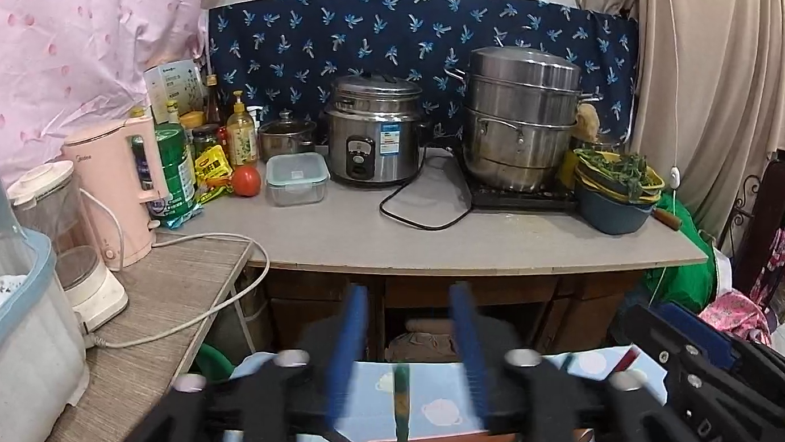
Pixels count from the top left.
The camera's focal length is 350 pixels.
If the pink kettle tows the rice cooker behind it, which way is the pair heading in the image, left or right? Answer: left
If I poke the right side of the pink kettle, as seen in the image, does it move closer to the rice cooker? Answer: no
Pulled directly away from the camera, would the rice cooker lead the way ahead of the pink kettle? Answer: yes
Does dragging the steamer pot at pixel column 523, row 116 rightward take it away from the middle of the image? Answer: yes
Would the steamer pot at pixel column 523, row 116 be cut away before the middle if you cropped the photo bit by bit from its right side? Answer: yes
